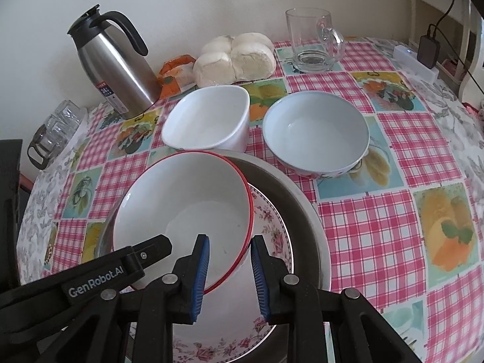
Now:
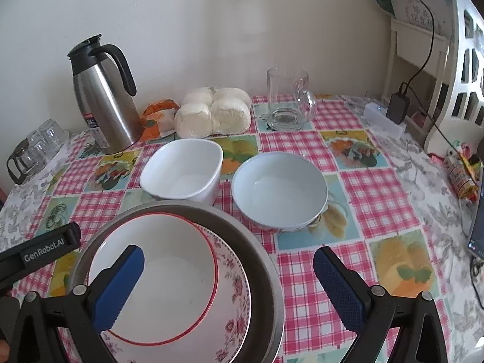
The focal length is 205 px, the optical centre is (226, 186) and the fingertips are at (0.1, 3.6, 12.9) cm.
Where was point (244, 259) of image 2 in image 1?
[284, 209]
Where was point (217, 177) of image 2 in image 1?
[245, 121]
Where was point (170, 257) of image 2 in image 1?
[203, 202]
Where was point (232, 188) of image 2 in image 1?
[263, 133]
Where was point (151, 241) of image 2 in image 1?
[181, 185]
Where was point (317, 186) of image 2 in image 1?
[356, 126]
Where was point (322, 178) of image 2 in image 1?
[361, 117]
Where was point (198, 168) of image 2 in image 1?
[224, 115]
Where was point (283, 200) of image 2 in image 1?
[321, 141]
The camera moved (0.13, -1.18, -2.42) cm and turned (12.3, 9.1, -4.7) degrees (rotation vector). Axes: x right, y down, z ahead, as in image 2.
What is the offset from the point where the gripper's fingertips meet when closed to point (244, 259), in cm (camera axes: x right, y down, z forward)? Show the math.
Same point in image 1: (284, 209)
Lens distortion: small
Corrected for the turn = (284, 209) rotated by (-12.3, -9.1, 4.7) degrees = (248, 257)
Parallax in x = 248 - 244 = 4 px, too small to triangulate
Depth ≈ 17.8 cm
Right of the camera ≈ 1.6 cm
Down from the camera ≈ 6.6 cm
From the fingertips = (right, down, depth) - fingertips = (1.6, 6.6, 17.8) - (0.1, 3.6, 12.9) = (1.5, 3.0, 4.9) cm
Would closing now pinch that exact spot? no
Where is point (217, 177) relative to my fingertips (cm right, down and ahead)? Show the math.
Same point in image 1: (245, 121)
Lens distortion: small
Corrected for the turn = (245, 121) rotated by (-12.3, -9.1, 4.7) degrees = (215, 168)
Parallax in y = 168 - 177 = -9 px, too small to triangulate
Depth ≈ 25.0 cm
Right of the camera = (x - centre x) · depth / focal length = (217 - 226) · 25.0 / 205 = -1.1 cm
Down from the camera = (y - centre y) · depth / focal length = (177 - 186) · 25.0 / 205 = -1.1 cm
From the fingertips = (right, down, depth) - fingertips = (-1.1, -1.1, 25.0) - (0.1, 3.6, 12.9) = (-1.2, -4.7, 12.1) cm
Would closing now pinch that exact spot? no
